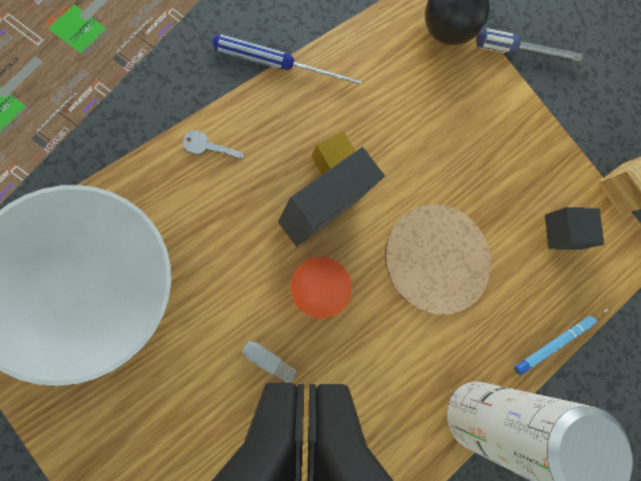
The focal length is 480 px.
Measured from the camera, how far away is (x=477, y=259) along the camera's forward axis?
0.42 meters

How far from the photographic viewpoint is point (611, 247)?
456 millimetres

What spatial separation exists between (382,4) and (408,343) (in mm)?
315

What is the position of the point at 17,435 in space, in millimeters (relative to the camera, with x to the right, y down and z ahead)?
(-214, 137, 339)

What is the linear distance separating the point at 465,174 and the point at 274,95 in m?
0.19

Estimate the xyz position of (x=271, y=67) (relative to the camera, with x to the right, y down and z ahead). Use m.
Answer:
(-0.044, -0.154, 0.423)

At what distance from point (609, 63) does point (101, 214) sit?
50.8cm

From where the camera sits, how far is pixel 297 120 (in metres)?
0.42

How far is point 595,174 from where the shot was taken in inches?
18.39

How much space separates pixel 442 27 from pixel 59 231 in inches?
14.21

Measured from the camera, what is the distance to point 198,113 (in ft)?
1.32

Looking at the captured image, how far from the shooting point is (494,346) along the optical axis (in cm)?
41.7

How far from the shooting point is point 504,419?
320 mm

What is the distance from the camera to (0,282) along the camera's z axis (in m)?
0.34
